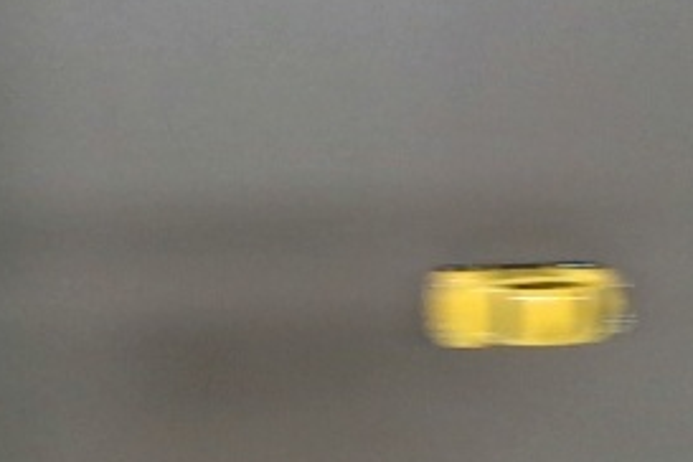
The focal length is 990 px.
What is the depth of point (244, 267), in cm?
60.4
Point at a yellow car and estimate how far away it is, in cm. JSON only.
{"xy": [539, 303], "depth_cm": 55.3}
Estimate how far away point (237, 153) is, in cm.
59.4
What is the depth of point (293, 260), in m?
0.60
